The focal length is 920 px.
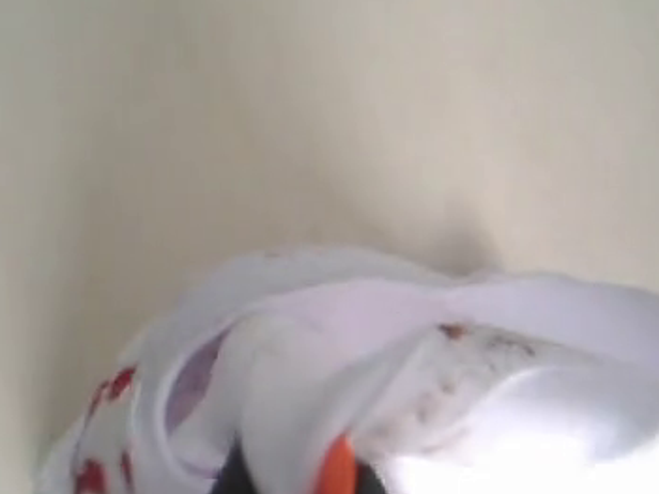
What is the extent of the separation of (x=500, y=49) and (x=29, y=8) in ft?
0.877

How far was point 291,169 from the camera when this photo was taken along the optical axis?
494mm

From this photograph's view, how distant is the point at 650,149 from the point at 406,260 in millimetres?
161

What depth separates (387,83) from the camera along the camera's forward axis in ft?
1.713

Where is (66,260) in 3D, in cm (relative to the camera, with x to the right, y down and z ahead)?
(-13.1, 0.7, 45.8)

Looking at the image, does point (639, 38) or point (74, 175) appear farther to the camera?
point (639, 38)

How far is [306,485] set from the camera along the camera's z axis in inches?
4.01

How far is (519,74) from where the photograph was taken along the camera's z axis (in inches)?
21.10

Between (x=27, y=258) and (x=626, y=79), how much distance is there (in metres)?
0.348

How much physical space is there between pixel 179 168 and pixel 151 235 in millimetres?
41

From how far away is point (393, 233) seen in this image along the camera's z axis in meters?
0.487

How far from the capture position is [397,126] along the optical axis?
0.512 m

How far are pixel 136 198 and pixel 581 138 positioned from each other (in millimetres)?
248

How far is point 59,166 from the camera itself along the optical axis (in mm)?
476

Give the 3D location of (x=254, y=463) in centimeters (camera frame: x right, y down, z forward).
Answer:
(-0.9, 2.5, 10.6)

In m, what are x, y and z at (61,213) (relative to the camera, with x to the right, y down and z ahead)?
(-0.137, -0.017, 0.467)

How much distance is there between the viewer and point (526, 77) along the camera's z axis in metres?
0.535

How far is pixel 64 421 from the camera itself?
428 mm

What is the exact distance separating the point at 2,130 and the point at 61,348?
0.123m
